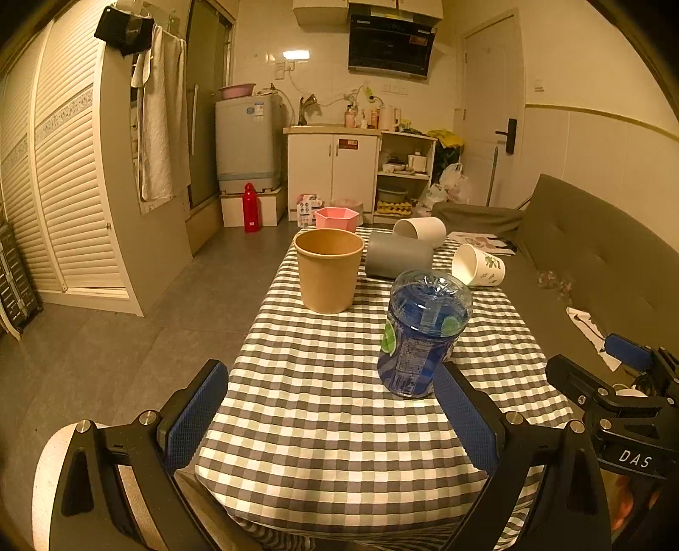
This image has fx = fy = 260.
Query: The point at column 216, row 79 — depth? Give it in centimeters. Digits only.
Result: 147
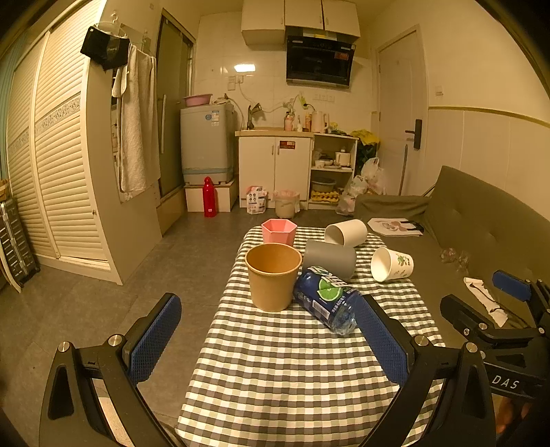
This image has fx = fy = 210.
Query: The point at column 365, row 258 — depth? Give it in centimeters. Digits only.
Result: 48
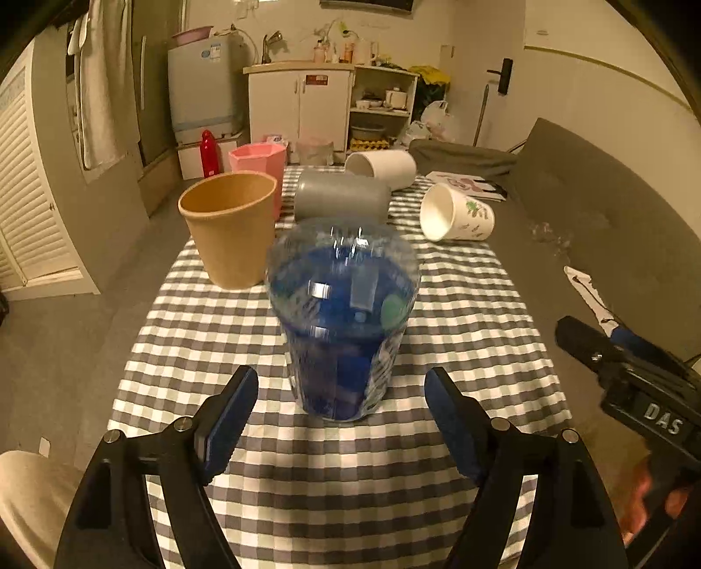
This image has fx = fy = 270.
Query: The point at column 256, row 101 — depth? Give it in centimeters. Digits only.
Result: 144
